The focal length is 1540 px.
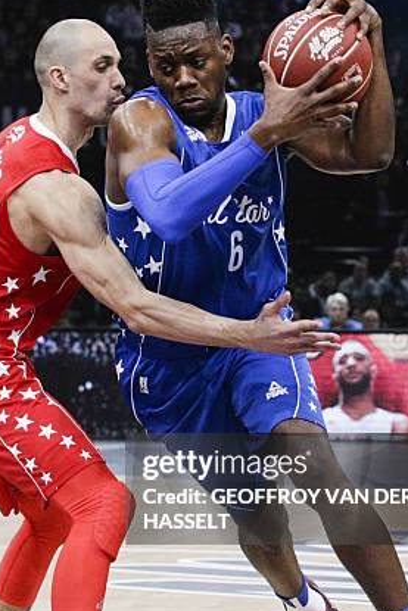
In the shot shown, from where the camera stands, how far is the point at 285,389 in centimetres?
411

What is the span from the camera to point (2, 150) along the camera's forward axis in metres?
4.02

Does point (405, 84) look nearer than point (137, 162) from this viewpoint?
No

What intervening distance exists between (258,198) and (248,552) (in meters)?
1.00

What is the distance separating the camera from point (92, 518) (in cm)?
378

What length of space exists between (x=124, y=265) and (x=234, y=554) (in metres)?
4.10

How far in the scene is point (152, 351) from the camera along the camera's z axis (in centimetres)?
433

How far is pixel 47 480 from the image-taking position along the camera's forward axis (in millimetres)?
3839

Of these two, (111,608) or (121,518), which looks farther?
(111,608)

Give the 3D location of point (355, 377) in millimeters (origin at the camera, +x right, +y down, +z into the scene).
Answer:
(1152, 548, 11717)

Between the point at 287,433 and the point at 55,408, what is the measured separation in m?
0.61

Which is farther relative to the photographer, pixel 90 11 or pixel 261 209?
pixel 90 11

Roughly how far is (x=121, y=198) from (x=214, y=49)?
1.55 ft

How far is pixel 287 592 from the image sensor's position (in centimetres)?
432

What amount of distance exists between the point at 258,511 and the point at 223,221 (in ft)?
2.64

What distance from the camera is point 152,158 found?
3.92 m

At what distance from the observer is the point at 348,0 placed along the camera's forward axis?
13.4 ft

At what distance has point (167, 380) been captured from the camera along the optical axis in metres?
4.34

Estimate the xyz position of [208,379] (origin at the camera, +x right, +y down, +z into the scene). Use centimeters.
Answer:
(1, 20, 427)

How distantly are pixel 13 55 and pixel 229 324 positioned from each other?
1271 cm

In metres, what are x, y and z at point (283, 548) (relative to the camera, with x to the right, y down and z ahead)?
(0.22, 0.68, 4.30)

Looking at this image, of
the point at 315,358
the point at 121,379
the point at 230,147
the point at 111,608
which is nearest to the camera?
the point at 230,147

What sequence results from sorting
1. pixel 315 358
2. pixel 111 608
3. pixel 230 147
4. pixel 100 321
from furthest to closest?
pixel 100 321 > pixel 315 358 > pixel 111 608 > pixel 230 147
